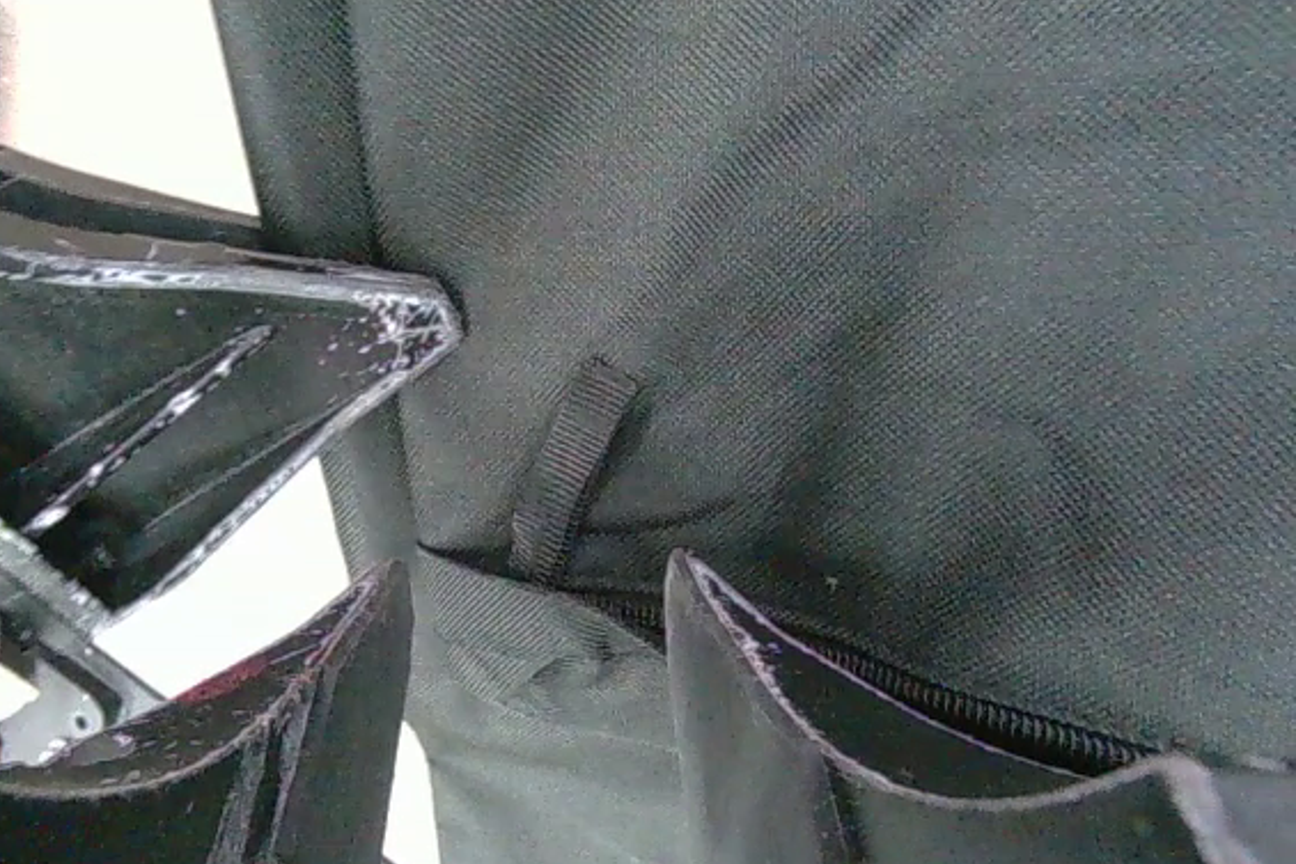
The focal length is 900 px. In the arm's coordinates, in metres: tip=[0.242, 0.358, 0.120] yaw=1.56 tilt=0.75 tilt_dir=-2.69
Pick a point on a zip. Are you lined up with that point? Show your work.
Zip: at (1044, 741)
Spot straight below the gripper: (605, 521)
Gap right in the image ~ 0.077 m
Gap up in the image ~ -0.016 m
Image right, in the arm's axes = (cos(yaw), sin(yaw)) = (cos(1.56), sin(1.56)) = (0.011, 1.000)
Image up, in the arm's axes = (-sin(yaw), cos(yaw)) = (-1.000, 0.011)
Move = gap right * image right + gap up * image up = 0.077 * (0.011, 1.000) + (-0.016) * (-1.000, 0.011) = (0.017, 0.077) m
New position = tip + move = (0.242, 0.358) + (0.017, 0.077) = (0.259, 0.435) m
Length of the move = sqrt(0.017**2 + 0.077**2) = 0.079 m
Lined up (within 0.02 m)? 0.079 >= 0.02, so no
